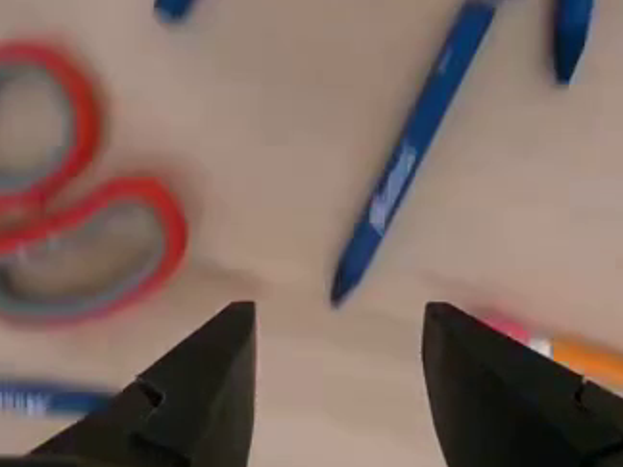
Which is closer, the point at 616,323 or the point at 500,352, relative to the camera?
the point at 500,352

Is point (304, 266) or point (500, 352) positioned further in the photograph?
point (304, 266)

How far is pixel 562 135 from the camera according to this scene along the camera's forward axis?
15.7cm

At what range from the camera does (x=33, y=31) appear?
0.156 meters

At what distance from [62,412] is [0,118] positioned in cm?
9.4

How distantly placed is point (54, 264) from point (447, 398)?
12.9cm

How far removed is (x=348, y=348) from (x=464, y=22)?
9.5cm

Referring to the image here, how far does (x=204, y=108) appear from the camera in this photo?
0.161 metres

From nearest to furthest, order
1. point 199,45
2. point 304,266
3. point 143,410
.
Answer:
point 143,410 → point 199,45 → point 304,266

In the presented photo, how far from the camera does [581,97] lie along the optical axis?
0.504ft

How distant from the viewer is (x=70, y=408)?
0.196m

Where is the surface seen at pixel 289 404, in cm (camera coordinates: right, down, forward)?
(-0.7, 5.3, 19.3)

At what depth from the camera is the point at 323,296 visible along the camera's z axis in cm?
17.8

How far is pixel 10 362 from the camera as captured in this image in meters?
0.195

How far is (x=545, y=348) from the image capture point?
17.5cm

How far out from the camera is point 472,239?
0.554ft

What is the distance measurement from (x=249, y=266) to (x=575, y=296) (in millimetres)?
90

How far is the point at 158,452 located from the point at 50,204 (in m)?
0.131

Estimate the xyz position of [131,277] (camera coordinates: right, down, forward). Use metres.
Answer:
(-0.052, 0.013, 0.178)

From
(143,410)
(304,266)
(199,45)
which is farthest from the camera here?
(304,266)

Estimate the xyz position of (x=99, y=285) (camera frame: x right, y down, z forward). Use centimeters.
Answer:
(-6.3, 1.5, 18.2)

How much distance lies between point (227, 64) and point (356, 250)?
0.059 metres

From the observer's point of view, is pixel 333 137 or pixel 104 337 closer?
pixel 333 137
